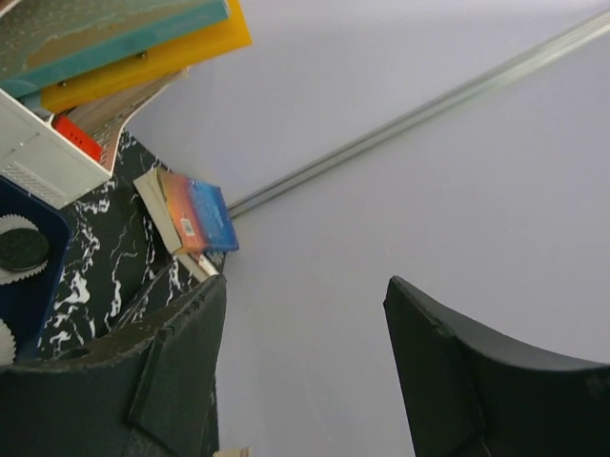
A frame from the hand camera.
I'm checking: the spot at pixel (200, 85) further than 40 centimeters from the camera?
Yes
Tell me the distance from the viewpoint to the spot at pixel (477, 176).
Approx. 64.6 centimeters
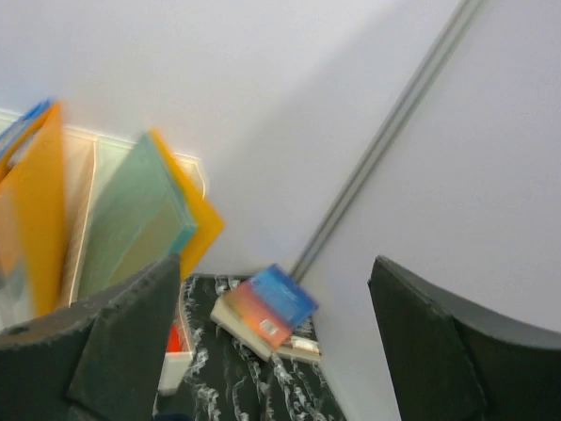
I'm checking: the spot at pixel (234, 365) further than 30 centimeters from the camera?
Yes
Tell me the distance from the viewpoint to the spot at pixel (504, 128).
Approx. 57.8 centimeters
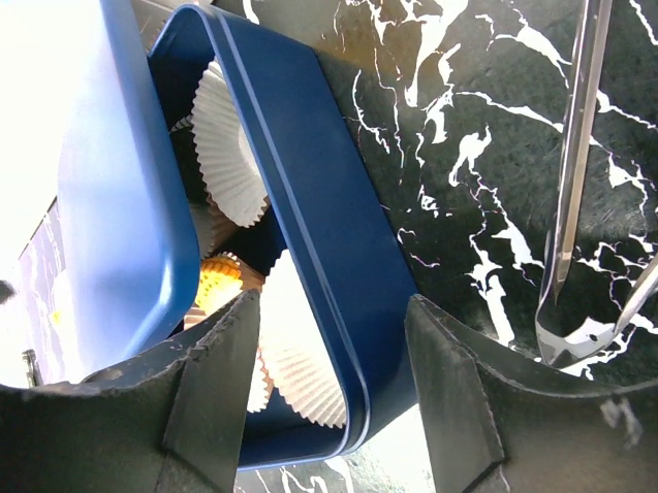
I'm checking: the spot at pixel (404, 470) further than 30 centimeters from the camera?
No
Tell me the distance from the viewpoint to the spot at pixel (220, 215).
Approx. 22.0 centimeters
